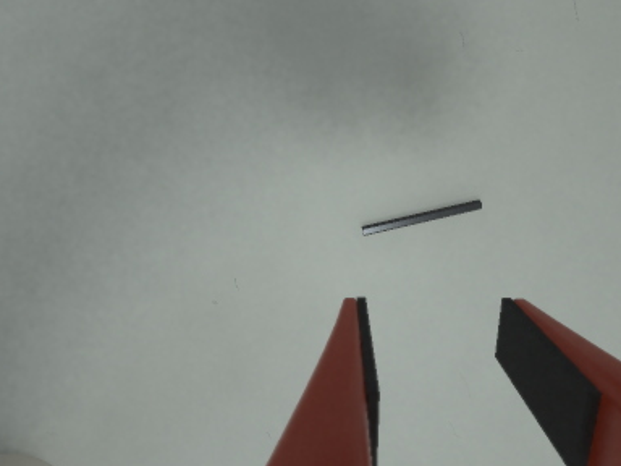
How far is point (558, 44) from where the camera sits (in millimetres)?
227

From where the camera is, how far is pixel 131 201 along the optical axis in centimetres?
26.7

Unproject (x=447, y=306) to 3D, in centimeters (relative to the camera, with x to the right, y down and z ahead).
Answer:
(9.5, 5.1, 26.9)

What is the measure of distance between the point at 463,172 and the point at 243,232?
148mm

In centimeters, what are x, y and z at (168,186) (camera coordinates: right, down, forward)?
(-9.0, -3.0, 26.3)

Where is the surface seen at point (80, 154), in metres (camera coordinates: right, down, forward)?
(-0.145, -0.050, 0.262)

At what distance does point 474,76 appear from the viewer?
0.770ft

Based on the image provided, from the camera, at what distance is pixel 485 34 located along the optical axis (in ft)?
0.751

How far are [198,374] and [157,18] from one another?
23.4 centimetres

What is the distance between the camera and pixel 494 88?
23.5 centimetres

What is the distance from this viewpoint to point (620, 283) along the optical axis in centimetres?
25.7

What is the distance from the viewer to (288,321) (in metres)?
0.279

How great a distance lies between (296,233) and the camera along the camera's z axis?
264mm

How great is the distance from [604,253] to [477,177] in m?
0.102

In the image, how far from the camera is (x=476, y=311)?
26.8cm
